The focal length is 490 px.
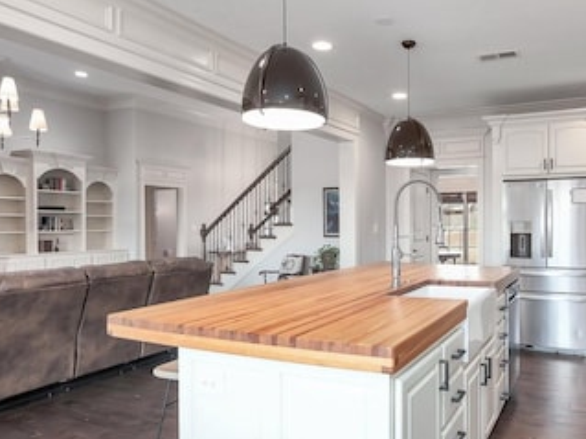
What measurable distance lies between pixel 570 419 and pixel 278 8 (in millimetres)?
3462

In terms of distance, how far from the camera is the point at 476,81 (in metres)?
4.83

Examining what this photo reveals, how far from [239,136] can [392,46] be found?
6.37 metres

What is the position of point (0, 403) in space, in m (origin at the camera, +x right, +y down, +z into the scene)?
(-2.02, 1.32, 3.94)

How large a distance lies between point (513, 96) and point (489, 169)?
3.08 feet

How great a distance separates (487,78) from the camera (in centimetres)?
469

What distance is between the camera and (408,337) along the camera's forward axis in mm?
1465

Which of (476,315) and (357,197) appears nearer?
(476,315)

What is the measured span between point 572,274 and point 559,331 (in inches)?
24.5

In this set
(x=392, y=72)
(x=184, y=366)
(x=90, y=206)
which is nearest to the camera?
(x=184, y=366)

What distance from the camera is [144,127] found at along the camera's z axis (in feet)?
27.7

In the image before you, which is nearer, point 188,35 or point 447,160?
point 188,35

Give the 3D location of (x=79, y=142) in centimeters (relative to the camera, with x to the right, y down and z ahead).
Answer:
(-312, -117, 826)

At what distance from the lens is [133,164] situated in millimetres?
8347

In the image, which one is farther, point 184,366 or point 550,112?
point 550,112

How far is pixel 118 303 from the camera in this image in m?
4.35

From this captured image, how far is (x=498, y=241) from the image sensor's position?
17.0 feet

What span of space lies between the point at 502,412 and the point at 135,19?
365 cm

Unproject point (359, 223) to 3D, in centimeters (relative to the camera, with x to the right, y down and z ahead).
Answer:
(85, 5, 590)

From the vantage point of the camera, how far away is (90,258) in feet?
25.9

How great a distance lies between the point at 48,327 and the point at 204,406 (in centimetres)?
257

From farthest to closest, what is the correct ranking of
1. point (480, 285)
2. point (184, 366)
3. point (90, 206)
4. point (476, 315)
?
point (90, 206)
point (480, 285)
point (476, 315)
point (184, 366)

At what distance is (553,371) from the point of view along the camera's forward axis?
413 cm
